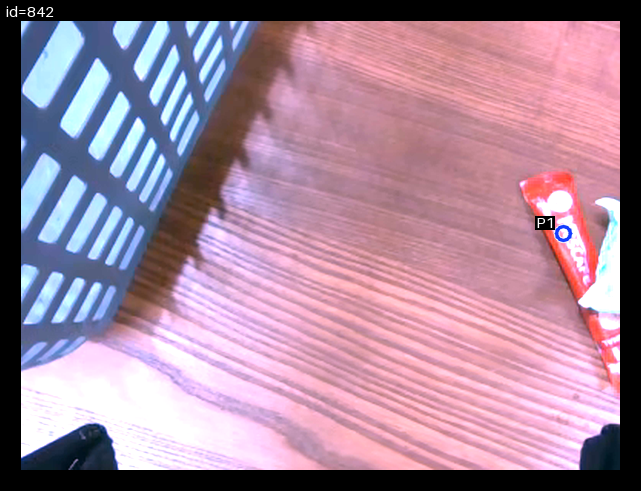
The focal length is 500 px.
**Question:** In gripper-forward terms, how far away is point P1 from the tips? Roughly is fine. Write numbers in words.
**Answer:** Twenty-three centimetres

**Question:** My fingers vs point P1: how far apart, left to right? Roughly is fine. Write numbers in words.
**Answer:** Right thirteen centimetres

